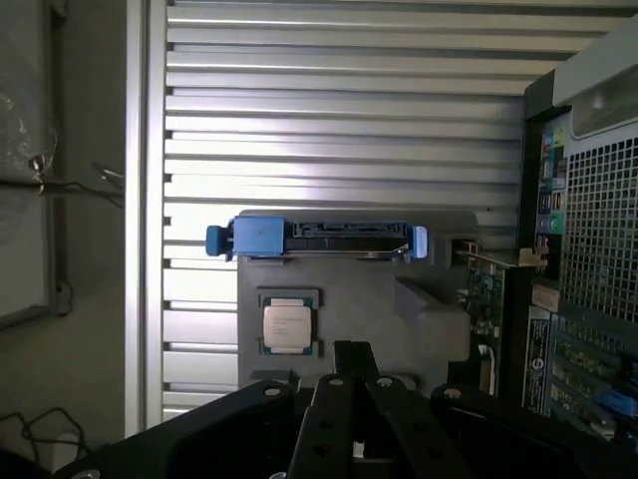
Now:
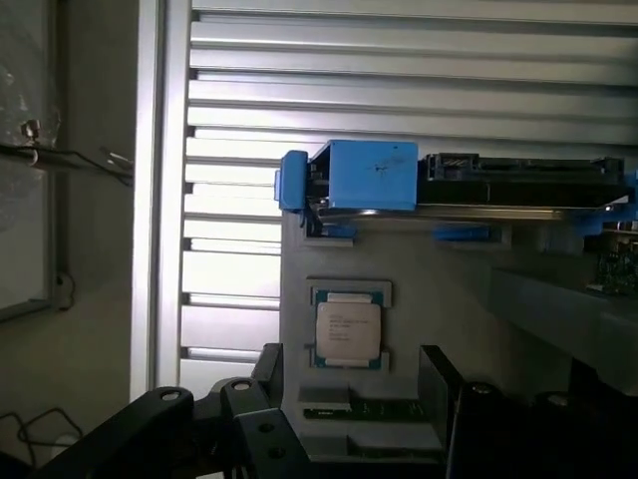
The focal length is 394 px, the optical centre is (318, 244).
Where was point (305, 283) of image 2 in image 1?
[255, 292]
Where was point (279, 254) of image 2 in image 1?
[236, 270]
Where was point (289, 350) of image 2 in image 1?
[244, 342]
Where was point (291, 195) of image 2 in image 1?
[211, 249]
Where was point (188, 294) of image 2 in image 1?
[169, 302]
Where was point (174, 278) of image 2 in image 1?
[157, 290]
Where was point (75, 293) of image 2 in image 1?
[73, 300]
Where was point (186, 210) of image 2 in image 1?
[166, 238]
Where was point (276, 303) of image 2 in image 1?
[235, 307]
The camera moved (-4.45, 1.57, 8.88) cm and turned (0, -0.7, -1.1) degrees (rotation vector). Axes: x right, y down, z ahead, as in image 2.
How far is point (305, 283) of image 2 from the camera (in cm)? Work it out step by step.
Same point in image 1: (255, 292)
Lens distortion: small
Without the rotation = (255, 292) rotated by (0, 0.7, 1.1) degrees = (259, 291)
Disparity in x = 259 − 305 = -46 px
Pixels from centre = 259 − 318 = -59 px
Depth = (focal length × move right − pixels from centre × move ahead) ÷ disparity = (394 × (-4.45) − (-59) × 8.88) ÷ (-46) = (-1753.3 − (-523.92)) ÷ (-46) = -1229.38 ÷ (-46) = 26.7 cm
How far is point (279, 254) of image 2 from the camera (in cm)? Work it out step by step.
Same point in image 1: (236, 270)
Lens distortion: small
Without the rotation = (236, 270) rotated by (0, 0.7, 1.1) degrees = (241, 268)
Disparity in x = 241 − 279 = -38 px
Pixels from centre = 241 − 318 = -77 px
Depth = (focal length × move right − pixels from centre × move ahead) ÷ disparity = (394 × (-4.45) − (-77) × 8.88) ÷ (-38) = (-1753.3 − (-683.76)) ÷ (-38) = -1069.54 ÷ (-38) = 28.1 cm
